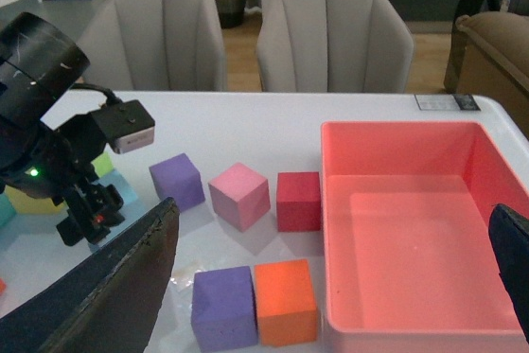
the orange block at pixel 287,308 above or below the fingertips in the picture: below
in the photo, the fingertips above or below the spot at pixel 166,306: above
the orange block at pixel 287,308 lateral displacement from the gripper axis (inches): left by 1.0
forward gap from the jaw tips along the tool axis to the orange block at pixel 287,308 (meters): 0.157
